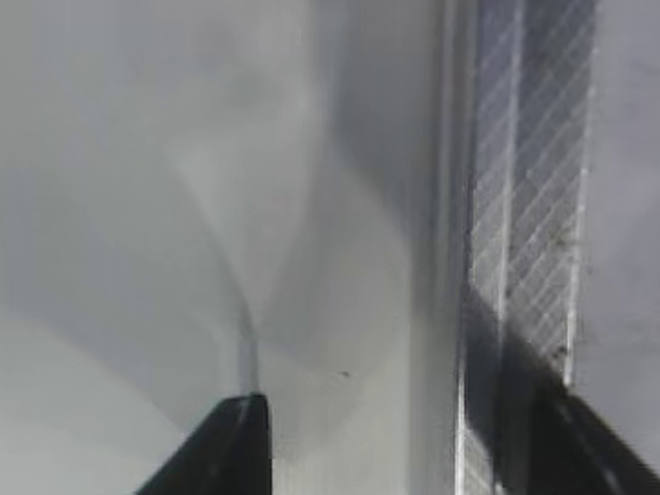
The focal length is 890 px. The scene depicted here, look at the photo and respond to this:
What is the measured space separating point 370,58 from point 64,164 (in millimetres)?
38

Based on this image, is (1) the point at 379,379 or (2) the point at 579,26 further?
(1) the point at 379,379

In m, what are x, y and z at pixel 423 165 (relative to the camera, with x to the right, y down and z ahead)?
(0.012, -0.010, 0.112)

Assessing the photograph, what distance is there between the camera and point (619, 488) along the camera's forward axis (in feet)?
0.295

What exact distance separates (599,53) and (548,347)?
0.039 m

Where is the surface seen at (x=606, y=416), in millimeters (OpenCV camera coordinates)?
(39, 24, 123)

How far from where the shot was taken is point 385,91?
0.357 ft

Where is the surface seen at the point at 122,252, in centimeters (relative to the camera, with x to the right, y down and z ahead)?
(-2.6, 0.1, 11.3)

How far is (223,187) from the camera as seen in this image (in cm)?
11.1

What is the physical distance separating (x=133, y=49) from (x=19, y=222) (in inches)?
0.99

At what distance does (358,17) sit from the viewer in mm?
105

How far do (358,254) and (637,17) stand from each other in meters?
0.045

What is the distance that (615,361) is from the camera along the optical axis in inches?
4.72

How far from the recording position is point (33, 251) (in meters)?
0.111

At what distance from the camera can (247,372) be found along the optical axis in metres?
0.121

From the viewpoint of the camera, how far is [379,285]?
0.389 feet

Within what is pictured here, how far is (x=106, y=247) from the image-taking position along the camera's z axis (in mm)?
112

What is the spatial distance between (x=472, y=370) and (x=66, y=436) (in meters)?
0.054
